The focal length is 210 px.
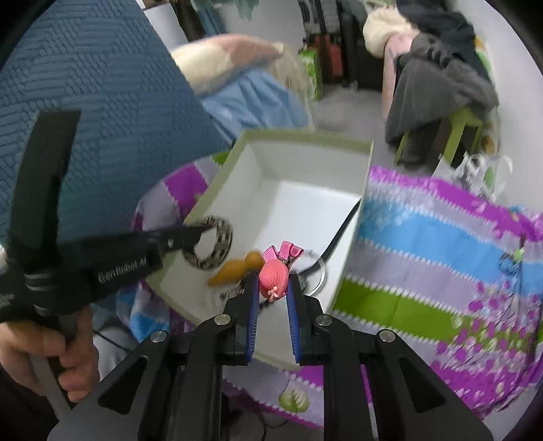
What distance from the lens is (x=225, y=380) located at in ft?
0.679

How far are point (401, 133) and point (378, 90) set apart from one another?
2.626 ft

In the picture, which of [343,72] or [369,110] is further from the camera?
[343,72]

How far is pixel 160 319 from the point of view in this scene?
23.6cm

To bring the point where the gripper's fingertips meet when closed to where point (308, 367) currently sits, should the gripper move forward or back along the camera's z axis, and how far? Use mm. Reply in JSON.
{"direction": "forward", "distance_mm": 69}

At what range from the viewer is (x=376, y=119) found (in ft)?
3.298

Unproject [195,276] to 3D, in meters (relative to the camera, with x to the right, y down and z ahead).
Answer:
(-0.098, 0.067, 0.257)

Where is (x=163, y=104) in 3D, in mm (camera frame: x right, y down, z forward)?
(-155, -176, 234)

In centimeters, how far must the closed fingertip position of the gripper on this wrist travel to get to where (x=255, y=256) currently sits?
14.5

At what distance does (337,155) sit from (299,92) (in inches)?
22.59

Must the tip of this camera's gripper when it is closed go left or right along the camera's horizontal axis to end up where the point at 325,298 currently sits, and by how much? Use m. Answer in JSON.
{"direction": "right", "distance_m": 0.067}

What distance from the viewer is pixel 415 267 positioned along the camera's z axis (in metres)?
0.218

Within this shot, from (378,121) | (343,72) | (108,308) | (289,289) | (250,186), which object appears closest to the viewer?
(289,289)

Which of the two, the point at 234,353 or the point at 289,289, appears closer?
the point at 234,353

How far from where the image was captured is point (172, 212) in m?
0.256

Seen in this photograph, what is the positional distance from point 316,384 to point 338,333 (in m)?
0.181

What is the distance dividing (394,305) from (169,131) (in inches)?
15.09

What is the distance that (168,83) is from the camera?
22.6 cm

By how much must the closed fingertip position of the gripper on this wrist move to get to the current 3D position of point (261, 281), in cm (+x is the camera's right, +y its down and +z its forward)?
(-0.6, -0.5, -1.2)

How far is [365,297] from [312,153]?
197 mm

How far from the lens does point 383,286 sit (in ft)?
0.726

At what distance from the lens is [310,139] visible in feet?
0.813

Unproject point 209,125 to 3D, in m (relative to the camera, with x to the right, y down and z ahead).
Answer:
(-0.105, -0.173, 0.319)

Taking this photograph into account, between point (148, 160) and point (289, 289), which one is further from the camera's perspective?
point (148, 160)

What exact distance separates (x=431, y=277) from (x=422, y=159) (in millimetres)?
789

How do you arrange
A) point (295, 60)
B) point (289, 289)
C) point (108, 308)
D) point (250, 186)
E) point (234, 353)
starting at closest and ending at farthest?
point (234, 353) → point (289, 289) → point (108, 308) → point (250, 186) → point (295, 60)

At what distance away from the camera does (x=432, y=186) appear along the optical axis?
0.265 m
